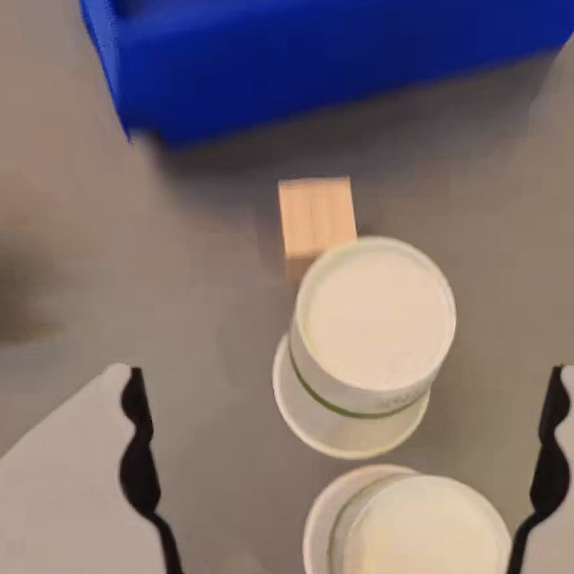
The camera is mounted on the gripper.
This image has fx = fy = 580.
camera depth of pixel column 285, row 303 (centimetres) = 34.2
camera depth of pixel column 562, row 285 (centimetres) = 34.2
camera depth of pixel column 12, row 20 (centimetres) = 41.3
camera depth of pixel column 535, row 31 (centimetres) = 37.0
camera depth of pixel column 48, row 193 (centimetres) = 37.0
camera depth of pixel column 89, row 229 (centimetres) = 36.1
